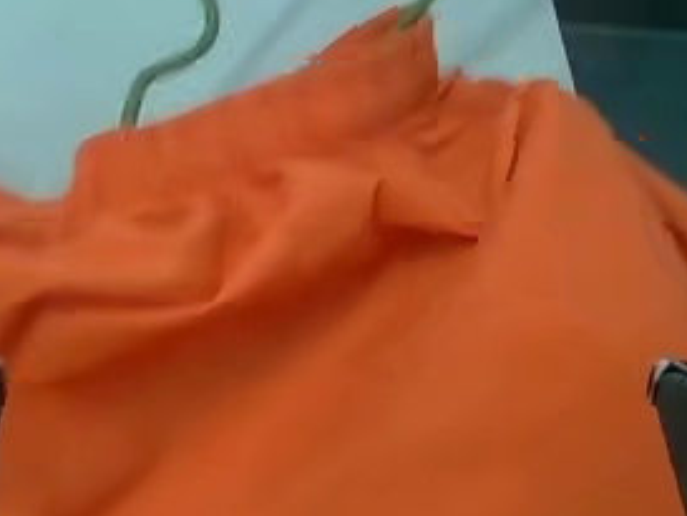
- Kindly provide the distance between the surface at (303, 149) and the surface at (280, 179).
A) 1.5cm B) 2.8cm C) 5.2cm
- A
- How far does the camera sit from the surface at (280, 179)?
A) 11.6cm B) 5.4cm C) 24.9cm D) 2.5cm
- C
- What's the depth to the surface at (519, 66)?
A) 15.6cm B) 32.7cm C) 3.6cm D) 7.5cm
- B
